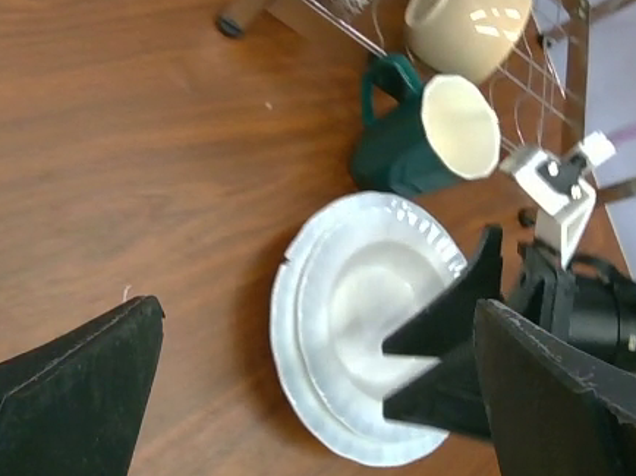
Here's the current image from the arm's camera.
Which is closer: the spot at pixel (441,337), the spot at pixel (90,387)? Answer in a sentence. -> The spot at pixel (90,387) is closest.
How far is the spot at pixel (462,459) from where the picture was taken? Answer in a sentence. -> The spot at pixel (462,459) sits about 513 millimeters away.
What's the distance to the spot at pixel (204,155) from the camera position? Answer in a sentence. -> Its depth is about 429 millimeters.
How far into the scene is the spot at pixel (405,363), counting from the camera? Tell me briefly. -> Maybe 473 millimeters.
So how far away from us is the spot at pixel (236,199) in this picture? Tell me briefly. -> 437 millimeters from the camera.
